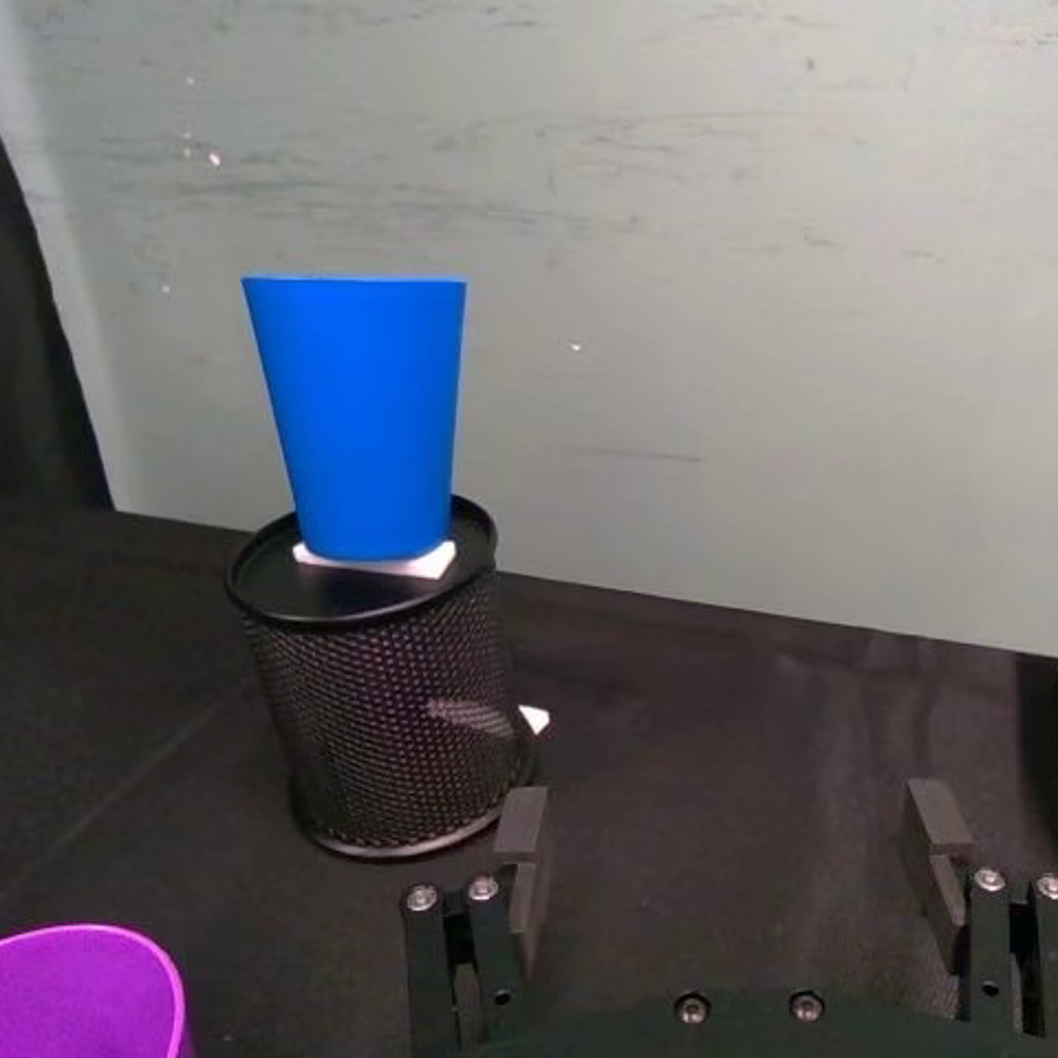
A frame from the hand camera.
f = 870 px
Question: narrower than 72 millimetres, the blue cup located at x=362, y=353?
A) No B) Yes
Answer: B) Yes

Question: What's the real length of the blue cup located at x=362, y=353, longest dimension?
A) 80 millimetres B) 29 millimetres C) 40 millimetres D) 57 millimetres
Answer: A) 80 millimetres

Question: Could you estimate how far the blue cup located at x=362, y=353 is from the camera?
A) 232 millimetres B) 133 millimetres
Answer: A) 232 millimetres

